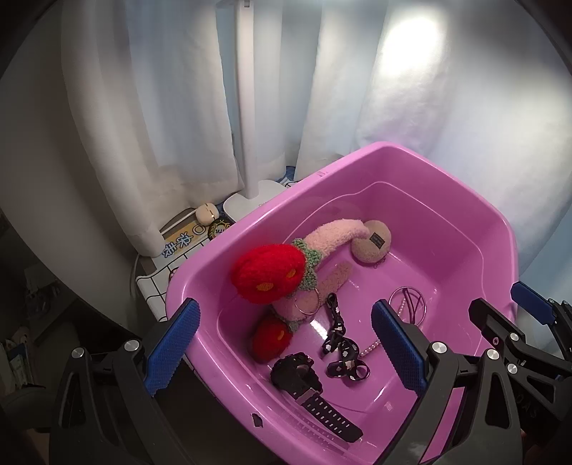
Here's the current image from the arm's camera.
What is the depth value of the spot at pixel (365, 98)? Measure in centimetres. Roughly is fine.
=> roughly 26 centimetres
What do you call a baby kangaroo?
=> A joey
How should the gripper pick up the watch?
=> Grip it gently by the strap, and avoid pressing on its face.
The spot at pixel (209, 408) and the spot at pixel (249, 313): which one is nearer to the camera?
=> the spot at pixel (249, 313)
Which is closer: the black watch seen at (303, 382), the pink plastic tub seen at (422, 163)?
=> the black watch
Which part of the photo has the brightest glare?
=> The curtain at the upper right
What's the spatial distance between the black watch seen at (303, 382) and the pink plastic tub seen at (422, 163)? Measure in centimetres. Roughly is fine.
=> roughly 32 centimetres
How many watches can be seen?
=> There is one watch.
